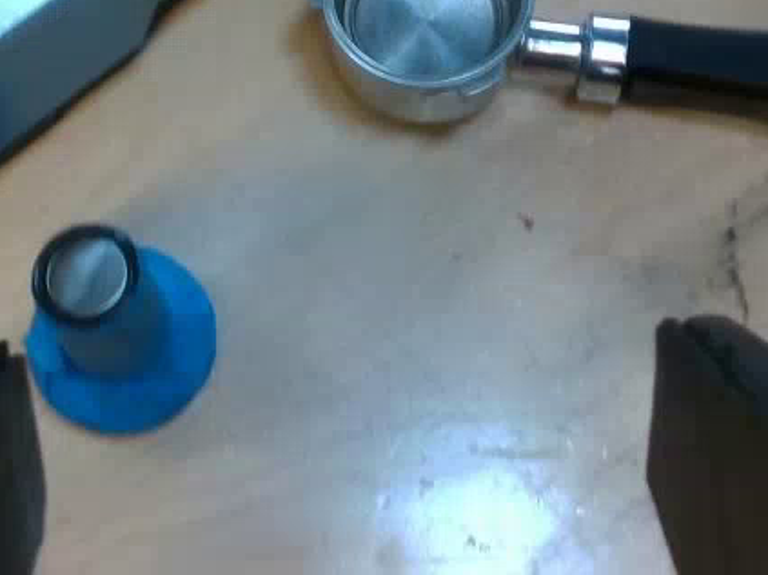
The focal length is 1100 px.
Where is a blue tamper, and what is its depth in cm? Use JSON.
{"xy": [118, 347], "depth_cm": 26.0}
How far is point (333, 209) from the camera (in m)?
0.327
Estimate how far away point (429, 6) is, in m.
0.328
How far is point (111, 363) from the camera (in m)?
0.271
